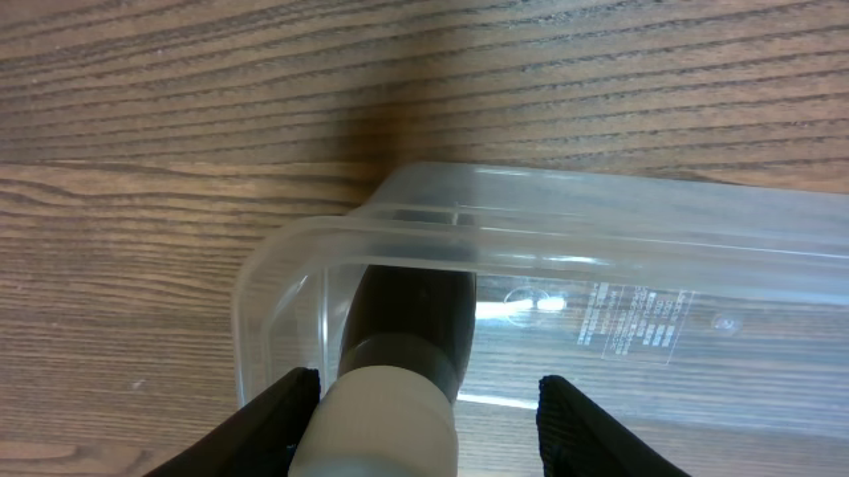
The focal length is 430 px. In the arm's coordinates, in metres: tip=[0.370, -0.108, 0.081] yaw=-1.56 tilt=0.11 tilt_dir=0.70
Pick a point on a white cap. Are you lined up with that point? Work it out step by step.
White cap: pixel (381, 432)
Going straight down, the gripper lands at: (440, 244)
Error right in the picture ≈ -0.005 m
Error up in the picture ≈ 0.011 m, ignoring height (the point only appears below the landing spot because of the viewpoint)
Picture right, in the arm's axes = (cos(yaw), sin(yaw)) = (cos(-1.56), sin(-1.56)) = (0.011, -1.000)
Picture up, in the arm's axes = (-sin(yaw), cos(yaw)) = (1.000, 0.011)
Move = error right × picture right + error up × picture up = -0.005 × (0.011, -1.000) + 0.011 × (1.000, 0.011) = (0.011, 0.005) m
New position = tip + move = (0.370, -0.108) + (0.011, 0.005) = (0.381, -0.103) m
Length of the move = √(0.011² + 0.005²) = 0.012 m
Lined up (within 0.02 m)? 0.012 < 0.02, so yes
